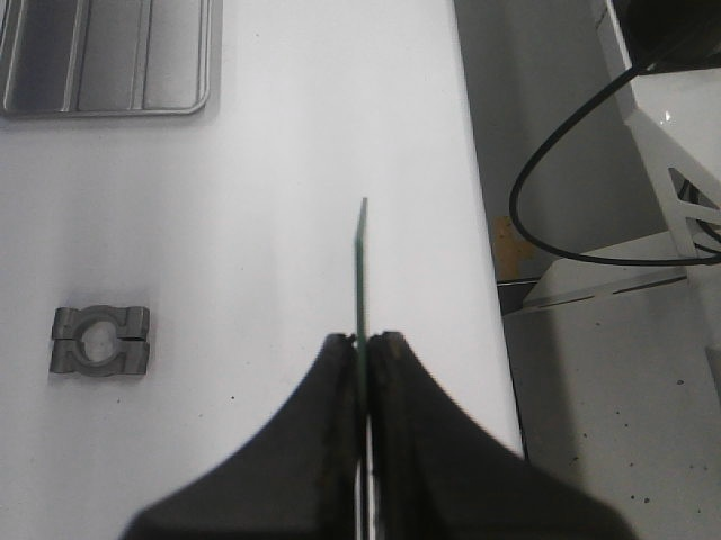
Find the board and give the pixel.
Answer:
(361,264)

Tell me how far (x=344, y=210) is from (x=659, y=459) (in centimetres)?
47.3

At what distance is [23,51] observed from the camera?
15.29 inches

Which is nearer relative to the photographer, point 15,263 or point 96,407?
point 96,407

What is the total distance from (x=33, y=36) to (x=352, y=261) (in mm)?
279

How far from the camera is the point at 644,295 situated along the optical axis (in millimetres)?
620

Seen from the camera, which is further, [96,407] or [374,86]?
[374,86]

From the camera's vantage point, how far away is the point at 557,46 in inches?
50.90

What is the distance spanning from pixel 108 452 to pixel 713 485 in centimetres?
54.4

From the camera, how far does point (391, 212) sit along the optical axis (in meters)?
0.362

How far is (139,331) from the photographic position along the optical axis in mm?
319

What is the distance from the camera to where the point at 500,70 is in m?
1.268

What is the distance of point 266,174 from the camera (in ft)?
1.207

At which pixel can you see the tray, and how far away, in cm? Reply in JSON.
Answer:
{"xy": [103, 57], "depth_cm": 38.8}

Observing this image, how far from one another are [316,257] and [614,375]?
0.468 metres

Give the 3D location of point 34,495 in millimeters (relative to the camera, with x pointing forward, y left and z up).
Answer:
(301, 177, -136)

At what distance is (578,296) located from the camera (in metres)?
0.747

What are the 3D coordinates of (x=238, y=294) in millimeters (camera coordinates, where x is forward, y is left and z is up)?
(341, 76, -30)

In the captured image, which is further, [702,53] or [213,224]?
[702,53]
